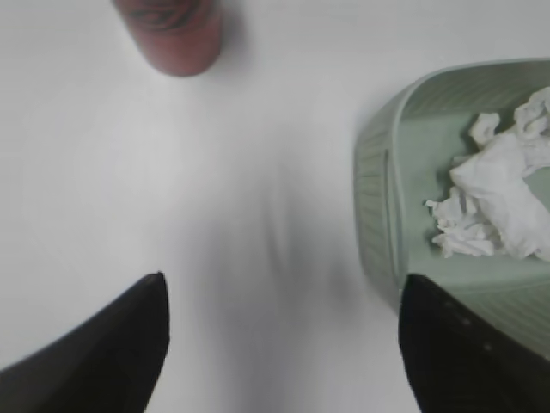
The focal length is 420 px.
Quick sanity check: is the waste paper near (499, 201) closer than 40 cm to the end effector tips?
=> yes
